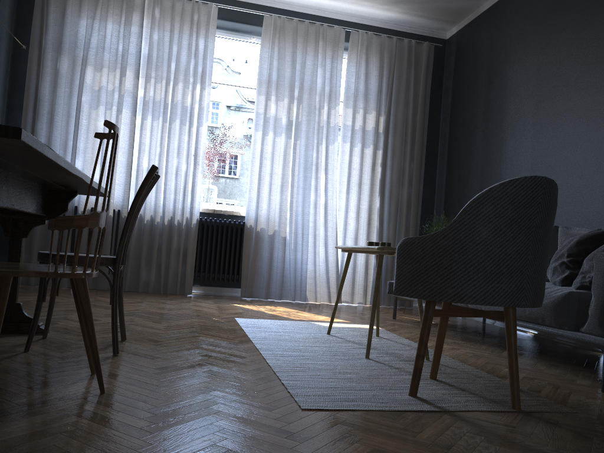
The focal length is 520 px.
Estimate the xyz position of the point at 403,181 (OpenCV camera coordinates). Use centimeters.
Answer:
(105, -55, 541)

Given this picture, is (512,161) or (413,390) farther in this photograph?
(512,161)

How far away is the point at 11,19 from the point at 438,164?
4.37 metres

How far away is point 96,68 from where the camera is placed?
474 centimetres

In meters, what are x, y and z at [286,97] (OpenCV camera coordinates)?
(-0.15, -1.35, 5.16)

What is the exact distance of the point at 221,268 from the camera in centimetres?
500

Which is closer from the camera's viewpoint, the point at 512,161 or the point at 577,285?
the point at 577,285

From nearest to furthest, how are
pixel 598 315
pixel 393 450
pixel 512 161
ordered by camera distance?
pixel 393 450, pixel 598 315, pixel 512 161

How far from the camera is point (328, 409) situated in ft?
5.37

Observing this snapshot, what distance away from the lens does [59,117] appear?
4.70 metres

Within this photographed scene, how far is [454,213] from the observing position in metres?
5.28

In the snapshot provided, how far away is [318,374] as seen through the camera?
6.86ft

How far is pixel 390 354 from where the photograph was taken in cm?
267

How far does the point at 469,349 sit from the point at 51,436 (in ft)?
7.84

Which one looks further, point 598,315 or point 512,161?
point 512,161

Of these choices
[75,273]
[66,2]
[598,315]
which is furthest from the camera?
[66,2]

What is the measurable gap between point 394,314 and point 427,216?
175 centimetres

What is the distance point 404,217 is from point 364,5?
2164 mm

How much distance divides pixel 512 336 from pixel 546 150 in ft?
8.69

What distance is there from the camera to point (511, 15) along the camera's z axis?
181 inches

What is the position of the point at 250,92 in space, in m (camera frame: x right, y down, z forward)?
(-0.54, -1.49, 5.46)

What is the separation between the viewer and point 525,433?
1564 mm

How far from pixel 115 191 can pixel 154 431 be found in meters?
3.82
